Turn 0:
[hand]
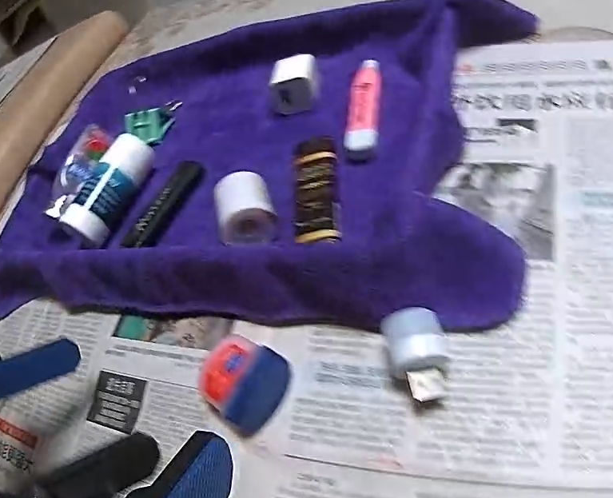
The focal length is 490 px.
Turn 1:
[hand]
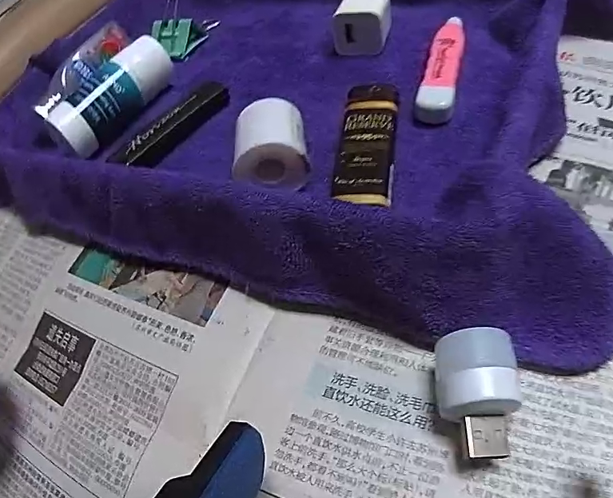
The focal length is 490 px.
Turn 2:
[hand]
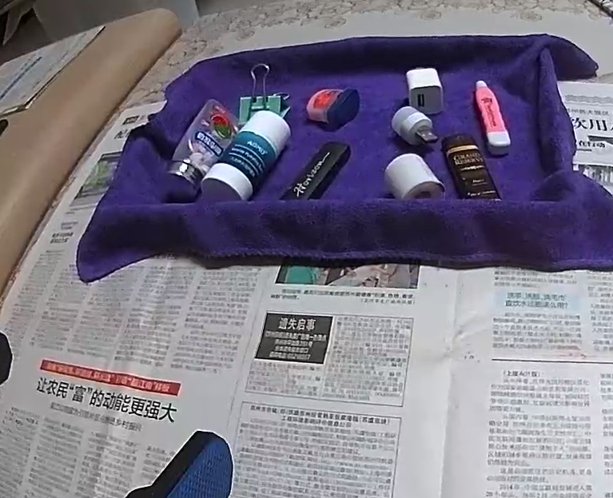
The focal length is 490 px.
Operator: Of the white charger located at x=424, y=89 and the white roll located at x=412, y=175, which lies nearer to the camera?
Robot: The white roll
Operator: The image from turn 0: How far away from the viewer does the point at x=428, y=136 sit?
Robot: 21.5 cm
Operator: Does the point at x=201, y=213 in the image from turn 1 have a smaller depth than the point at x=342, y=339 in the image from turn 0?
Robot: Yep
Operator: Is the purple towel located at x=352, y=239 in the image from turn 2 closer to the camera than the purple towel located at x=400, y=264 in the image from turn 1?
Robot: Nope
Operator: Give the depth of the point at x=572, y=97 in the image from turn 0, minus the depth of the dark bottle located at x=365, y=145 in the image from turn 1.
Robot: 5.6 cm
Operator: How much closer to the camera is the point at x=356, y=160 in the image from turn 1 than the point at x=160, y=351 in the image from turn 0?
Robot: 6.9 cm
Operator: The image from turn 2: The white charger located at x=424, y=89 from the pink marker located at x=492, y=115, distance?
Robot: 5.5 cm
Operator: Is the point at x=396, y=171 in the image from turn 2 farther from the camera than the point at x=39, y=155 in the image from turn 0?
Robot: Nope
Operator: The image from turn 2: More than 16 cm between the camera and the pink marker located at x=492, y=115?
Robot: Yep
